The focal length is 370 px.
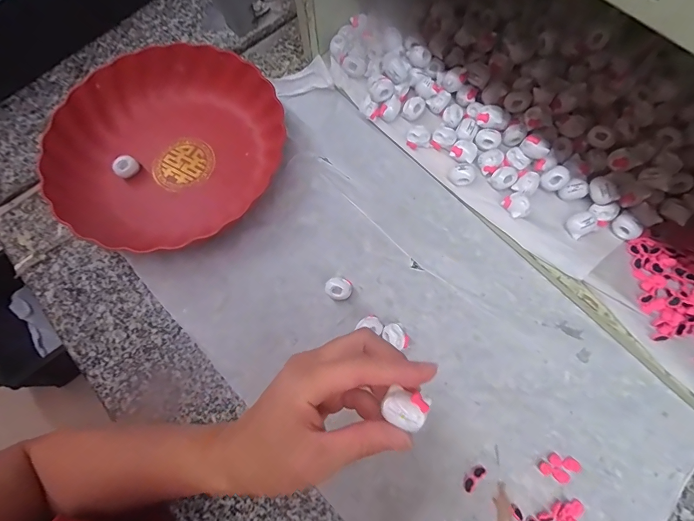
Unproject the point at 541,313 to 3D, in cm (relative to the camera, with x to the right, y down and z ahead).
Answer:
(18.8, 5.1, 35.4)

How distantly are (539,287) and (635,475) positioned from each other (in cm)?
17.4

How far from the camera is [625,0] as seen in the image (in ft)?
0.55

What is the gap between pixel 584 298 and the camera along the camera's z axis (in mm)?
348

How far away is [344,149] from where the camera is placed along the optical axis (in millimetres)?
419

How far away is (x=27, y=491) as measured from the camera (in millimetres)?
261

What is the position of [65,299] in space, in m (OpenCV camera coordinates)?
(-0.290, 0.040, 0.375)

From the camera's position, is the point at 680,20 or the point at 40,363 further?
the point at 40,363

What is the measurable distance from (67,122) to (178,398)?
1.027ft

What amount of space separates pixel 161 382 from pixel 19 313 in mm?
1175

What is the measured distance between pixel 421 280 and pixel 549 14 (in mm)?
334

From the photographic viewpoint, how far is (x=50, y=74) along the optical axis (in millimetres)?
456

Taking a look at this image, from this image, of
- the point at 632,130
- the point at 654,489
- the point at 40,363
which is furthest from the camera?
the point at 40,363

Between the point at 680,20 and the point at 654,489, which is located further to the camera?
the point at 654,489

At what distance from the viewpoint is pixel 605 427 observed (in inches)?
12.69

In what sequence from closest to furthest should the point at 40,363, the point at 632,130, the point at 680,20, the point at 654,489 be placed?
the point at 680,20 → the point at 654,489 → the point at 632,130 → the point at 40,363

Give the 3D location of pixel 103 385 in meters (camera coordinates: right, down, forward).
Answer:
(-0.232, 0.118, 0.348)

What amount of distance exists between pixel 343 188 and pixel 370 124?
0.09 m

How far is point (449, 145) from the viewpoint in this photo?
0.39 metres

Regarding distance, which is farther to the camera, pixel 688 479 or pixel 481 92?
pixel 481 92

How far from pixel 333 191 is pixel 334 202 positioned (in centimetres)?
1.4

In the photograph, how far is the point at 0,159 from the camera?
1.395 feet

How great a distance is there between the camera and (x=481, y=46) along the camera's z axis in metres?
0.41
